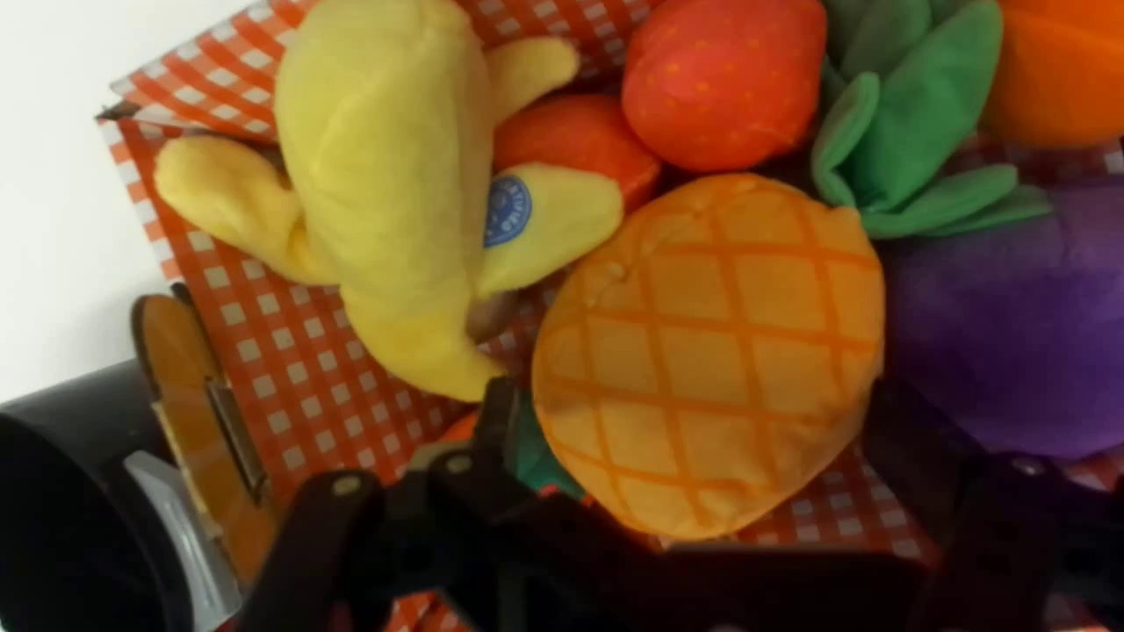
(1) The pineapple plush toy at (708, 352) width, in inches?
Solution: Just about 3.5 inches.
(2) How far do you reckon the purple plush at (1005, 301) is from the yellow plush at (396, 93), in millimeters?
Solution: 136 millimeters or so.
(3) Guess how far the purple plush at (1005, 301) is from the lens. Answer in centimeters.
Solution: Maybe 14.2 centimeters.
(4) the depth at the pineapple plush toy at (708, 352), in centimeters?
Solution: It's roughly 13.8 centimeters from the lens.
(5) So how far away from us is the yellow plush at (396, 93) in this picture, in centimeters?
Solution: That's 12.2 centimeters.
